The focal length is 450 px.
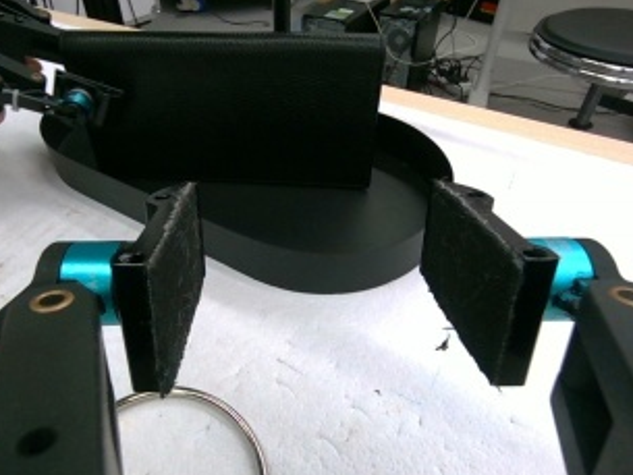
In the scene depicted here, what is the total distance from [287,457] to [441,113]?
33.8cm

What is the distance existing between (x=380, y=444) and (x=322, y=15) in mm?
1560

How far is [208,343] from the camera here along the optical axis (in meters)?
0.210

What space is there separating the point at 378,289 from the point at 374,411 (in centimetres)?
6.8

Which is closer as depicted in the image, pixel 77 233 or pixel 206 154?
pixel 77 233

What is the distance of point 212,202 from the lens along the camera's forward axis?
0.287 metres

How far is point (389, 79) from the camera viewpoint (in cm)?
169.8

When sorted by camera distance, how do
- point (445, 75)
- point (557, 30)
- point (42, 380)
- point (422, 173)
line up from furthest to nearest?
point (445, 75) > point (557, 30) > point (422, 173) > point (42, 380)

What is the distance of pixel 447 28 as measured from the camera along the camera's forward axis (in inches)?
88.42

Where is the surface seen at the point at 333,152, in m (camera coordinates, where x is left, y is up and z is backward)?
(-0.010, 0.053, -0.286)

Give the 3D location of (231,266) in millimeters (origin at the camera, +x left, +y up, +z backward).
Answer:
(47, -16, -244)

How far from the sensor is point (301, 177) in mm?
298

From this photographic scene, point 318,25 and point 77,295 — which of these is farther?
point 318,25

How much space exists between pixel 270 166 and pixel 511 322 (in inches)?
8.98

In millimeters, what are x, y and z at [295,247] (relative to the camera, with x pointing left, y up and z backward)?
(12, -6, -260)

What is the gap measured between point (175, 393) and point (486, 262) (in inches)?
5.88

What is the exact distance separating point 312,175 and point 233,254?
0.088m

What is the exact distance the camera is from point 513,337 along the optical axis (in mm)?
84

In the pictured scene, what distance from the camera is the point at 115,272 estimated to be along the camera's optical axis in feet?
0.243

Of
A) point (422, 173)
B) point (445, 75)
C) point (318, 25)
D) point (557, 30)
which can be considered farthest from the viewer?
point (445, 75)

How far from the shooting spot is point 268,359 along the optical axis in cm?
20.5

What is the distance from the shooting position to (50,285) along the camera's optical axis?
73 millimetres
